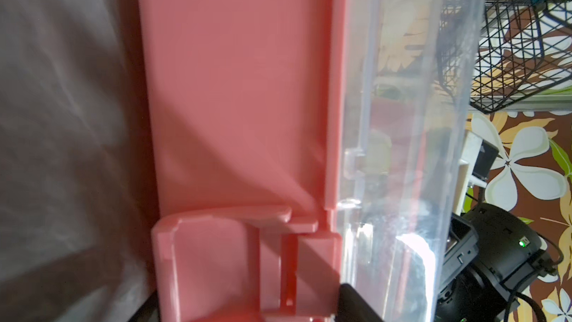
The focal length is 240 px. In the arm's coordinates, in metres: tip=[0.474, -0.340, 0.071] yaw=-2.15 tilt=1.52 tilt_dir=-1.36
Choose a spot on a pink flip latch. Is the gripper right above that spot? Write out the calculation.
Pink flip latch: at (220, 277)
Going straight down, the gripper lands at: (121, 300)
Error right in the image ≈ -0.020 m, after correcting for the viewing angle (in raw pixels, the point is right of the landing spot)
Error up in the image ≈ 0.010 m
Image right, in the arm's axes = (cos(yaw), sin(yaw)) = (cos(-2.15), sin(-2.15)) = (-0.547, -0.837)
Image up, in the arm's axes = (-sin(yaw), cos(yaw)) = (0.837, -0.547)
Move = error right × image right + error up × image up = -0.020 × (-0.547, -0.837) + 0.010 × (0.837, -0.547) = (0.019, 0.011) m
New position = tip + move = (0.474, -0.340) + (0.019, 0.011) = (0.493, -0.329) m
Distance to move = √(0.019² + 0.011²) = 0.022 m
Lined up (within 0.02 m)? 0.022 ≥ 0.02, so no
